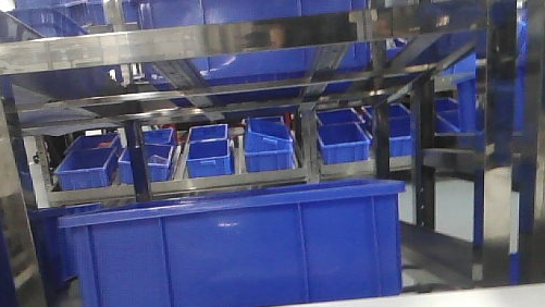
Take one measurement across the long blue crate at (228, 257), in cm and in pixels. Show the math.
Real span ≈ 44.3 cm
Endpoints: (79, 278), (399, 234)
Span in pixels = √((399 - 79)² + (278 - 234)²) = 323 px
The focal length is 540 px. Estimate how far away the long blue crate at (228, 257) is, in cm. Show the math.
Depth = focal length · real span / span in pixels = 540 · 44.3 / 323 = 74.1 cm
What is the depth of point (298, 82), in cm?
105.4
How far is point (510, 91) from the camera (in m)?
0.695
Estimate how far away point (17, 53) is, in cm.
67.6
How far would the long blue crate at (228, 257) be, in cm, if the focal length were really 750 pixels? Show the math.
Depth = focal length · real span / span in pixels = 750 · 44.3 / 323 = 102.9 cm
